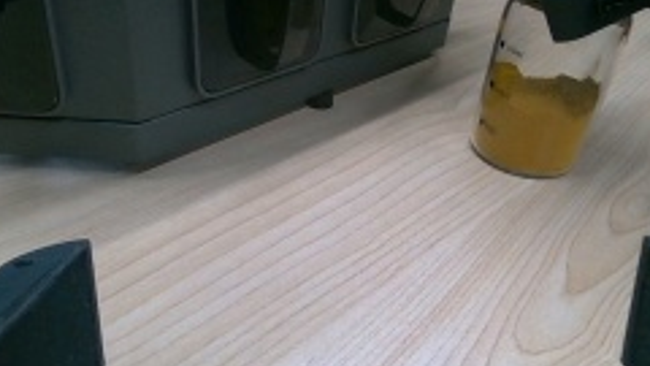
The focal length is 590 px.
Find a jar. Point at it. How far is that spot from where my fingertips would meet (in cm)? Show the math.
Where the fingertips would meet: pixel (354, 262), depth ≈ 11.2 cm
Jar: pixel (545, 79), depth ≈ 28.2 cm
Forward = object depth - fingertip depth = 28.2 - 11.2 = 17.0 cm
Right of the fingertips ≈ 10.9 cm
Down from the fingertips ≈ -7.8 cm
Straight-line distance = sqrt(forward^2 + right^2 + down^2) = sqrt(17.0^2 + 10.9^2 + (-7.8)^2) = 21.6 cm
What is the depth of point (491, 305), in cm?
22.3
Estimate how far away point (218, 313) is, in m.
0.208
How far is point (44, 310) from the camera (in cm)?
7.6
